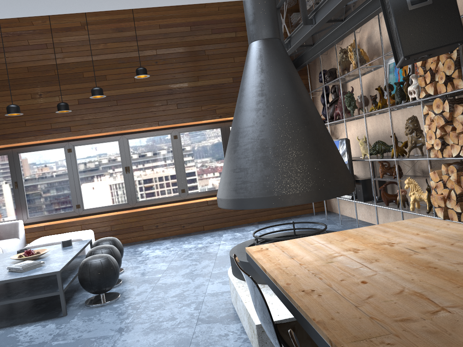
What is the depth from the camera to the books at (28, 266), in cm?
405.4
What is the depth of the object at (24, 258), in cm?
450.8
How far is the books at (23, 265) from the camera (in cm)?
401.0
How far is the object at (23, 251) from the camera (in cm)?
497.2
